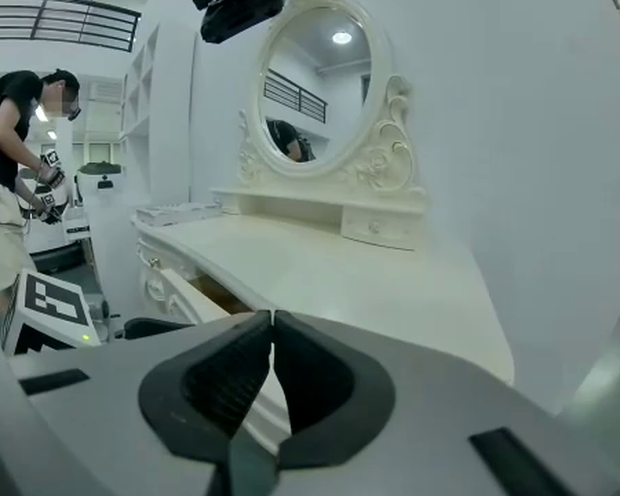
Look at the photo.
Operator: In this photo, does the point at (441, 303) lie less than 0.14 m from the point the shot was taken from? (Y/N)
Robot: N
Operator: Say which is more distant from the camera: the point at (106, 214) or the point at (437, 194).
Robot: the point at (106, 214)
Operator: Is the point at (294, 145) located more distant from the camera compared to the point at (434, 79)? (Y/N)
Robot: Y
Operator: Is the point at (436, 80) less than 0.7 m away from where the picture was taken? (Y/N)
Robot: Y
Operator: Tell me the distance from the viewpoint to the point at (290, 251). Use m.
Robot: 0.412 m
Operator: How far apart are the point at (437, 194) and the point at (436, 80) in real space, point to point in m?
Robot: 0.296 m
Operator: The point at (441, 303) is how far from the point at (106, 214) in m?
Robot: 1.265 m
